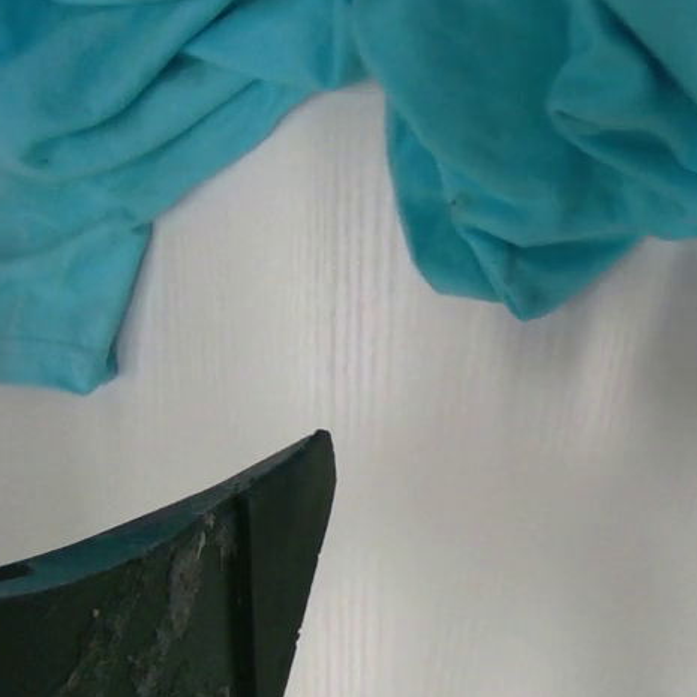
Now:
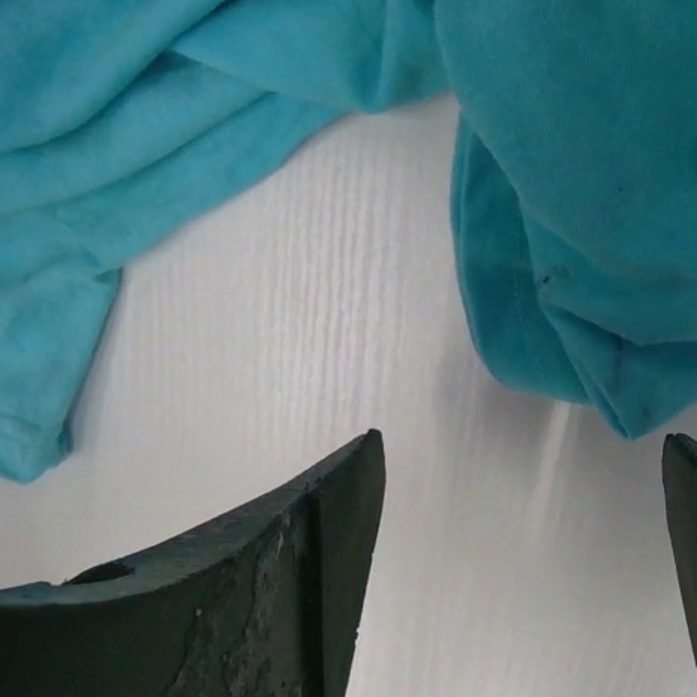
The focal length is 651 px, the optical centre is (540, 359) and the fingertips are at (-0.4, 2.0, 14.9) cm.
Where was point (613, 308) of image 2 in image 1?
[502, 221]
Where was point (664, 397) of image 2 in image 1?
[551, 287]
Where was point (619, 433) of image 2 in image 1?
[518, 319]
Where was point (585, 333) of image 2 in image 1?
[487, 243]
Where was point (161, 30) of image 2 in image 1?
[175, 38]
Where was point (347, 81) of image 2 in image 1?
[309, 68]
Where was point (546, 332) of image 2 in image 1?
[463, 245]
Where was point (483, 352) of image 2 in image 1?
[419, 267]
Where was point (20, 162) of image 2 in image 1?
[77, 141]
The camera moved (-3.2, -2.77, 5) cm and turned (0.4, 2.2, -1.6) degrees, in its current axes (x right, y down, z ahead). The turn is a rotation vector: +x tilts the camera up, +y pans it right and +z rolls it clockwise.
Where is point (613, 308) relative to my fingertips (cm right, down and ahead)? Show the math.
In image 1: (502, 221)
Lens distortion: small
Corrected for the turn = (502, 221) rotated by (-0.4, -2.2, 1.6) degrees = (481, 224)
Disparity in x = 481 - 613 = -132 px
Pixels from centre = 481 - 540 = -59 px
Depth = (focal length × move right - pixels from centre × move ahead) / disparity = (651 × (-3.2) - (-59) × 5) / (-132) = (-2083.2 - (-295)) / (-132) = -1788.2 / (-132) = 13.5 cm
Right of the camera = (x - centre x) × depth / focal length = (613 - 540) × 13.5 / 651 = 1.5 cm
Down from the camera = (y - centre y) × depth / focal length = (308 - 359) × 13.5 / 651 = -1.1 cm
From the fingertips = (right, down, depth) - fingertips = (1.5, -1.1, 13.5) - (-0.4, 2.0, 14.9) = (1.9, -3.1, -1.4) cm
If I closed now, would that point be between the fingertips? no
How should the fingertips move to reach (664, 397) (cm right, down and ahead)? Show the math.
In image 1: (551, 287)
Lens distortion: small
Corrected for the turn = (551, 287) rotated by (-0.4, -2.2, 1.6) degrees = (528, 292)
Disparity in x = 528 - 664 = -136 px
Pixels from centre = 528 - 540 = -12 px
Depth = (focal length × move right - pixels from centre × move ahead) / disparity = (651 × (-3.2) - (-12) × 5) / (-136) = (-2083.2 - (-60)) / (-136) = -2023.2 / (-136) = 14.9 cm
Right of the camera = (x - centre x) × depth / focal length = (664 - 540) × 14.9 / 651 = 2.8 cm
Down from the camera = (y - centre y) × depth / focal length = (397 - 359) × 14.9 / 651 = 0.9 cm
From the fingertips = (right, down, depth) - fingertips = (2.8, 0.9, 14.9) - (-0.4, 2.0, 14.9) = (3.2, -1.1, 0.0) cm
If I closed now, would that point be between the fingertips? maybe
